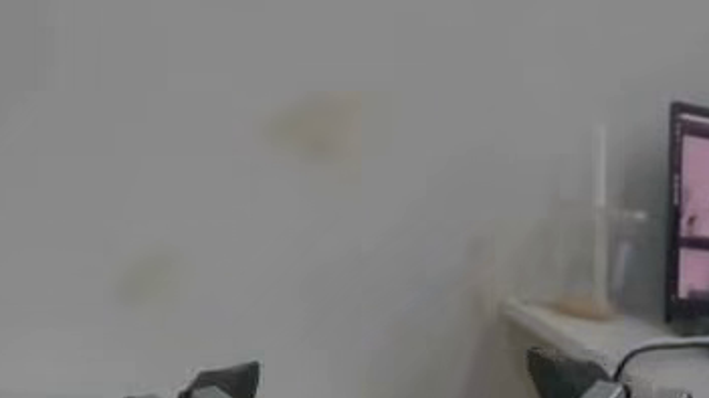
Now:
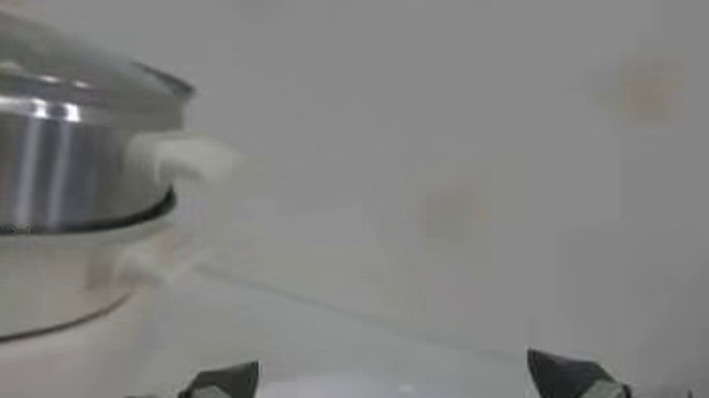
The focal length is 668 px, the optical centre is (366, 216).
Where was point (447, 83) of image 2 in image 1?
[118, 149]
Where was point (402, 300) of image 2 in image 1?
[113, 375]
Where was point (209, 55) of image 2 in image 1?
out of view
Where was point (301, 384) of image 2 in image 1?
out of view
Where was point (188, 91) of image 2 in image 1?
out of view
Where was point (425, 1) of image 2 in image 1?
[79, 69]
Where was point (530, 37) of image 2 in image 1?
[193, 93]
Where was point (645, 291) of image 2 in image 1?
[350, 316]
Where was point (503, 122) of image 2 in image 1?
[183, 178]
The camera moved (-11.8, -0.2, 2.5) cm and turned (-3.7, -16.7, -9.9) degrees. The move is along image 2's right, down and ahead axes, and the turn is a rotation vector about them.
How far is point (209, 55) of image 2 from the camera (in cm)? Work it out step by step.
In image 1: out of view, so can't triangulate
Depth by eye ≈ 71.9 cm
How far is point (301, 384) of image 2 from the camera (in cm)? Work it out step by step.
In image 1: out of view, so can't triangulate
Depth by eye ≈ 50.8 cm
